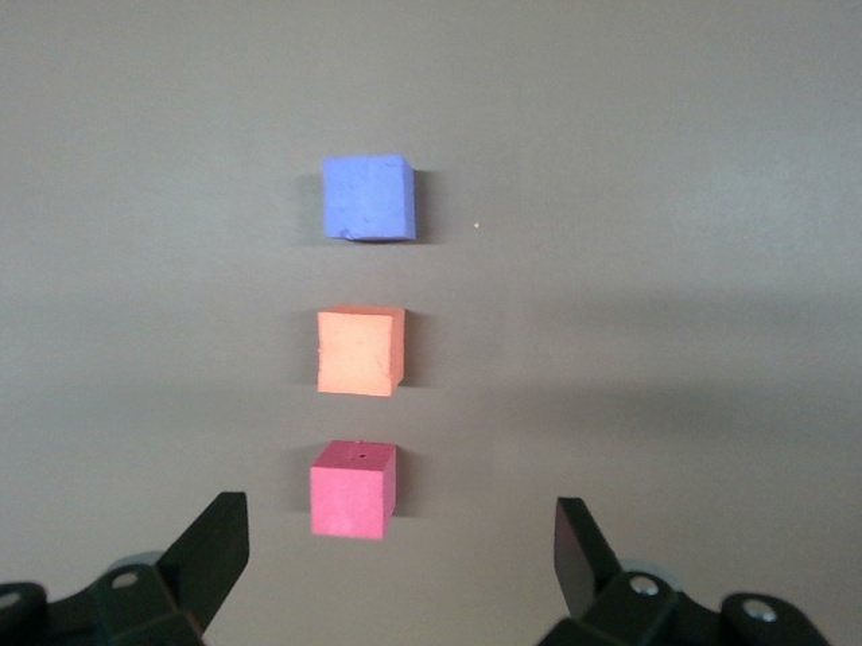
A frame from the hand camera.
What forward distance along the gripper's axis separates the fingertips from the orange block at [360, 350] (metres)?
0.238 m
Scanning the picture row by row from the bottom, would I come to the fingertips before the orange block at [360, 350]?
yes
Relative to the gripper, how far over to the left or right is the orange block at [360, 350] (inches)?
left 1.9 in
